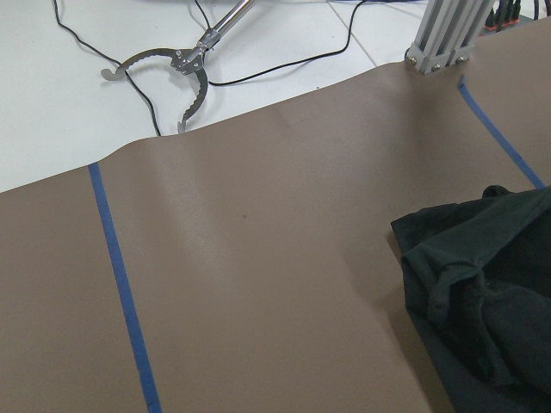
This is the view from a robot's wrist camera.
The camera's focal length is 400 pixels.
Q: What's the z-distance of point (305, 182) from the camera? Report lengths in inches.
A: 15.5 in
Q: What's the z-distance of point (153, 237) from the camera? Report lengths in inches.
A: 14.5 in
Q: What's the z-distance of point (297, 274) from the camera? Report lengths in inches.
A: 13.8 in
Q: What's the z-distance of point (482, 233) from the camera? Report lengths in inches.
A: 12.3 in
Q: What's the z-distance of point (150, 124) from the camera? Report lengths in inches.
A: 22.0 in
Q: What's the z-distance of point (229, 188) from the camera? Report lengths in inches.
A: 15.4 in
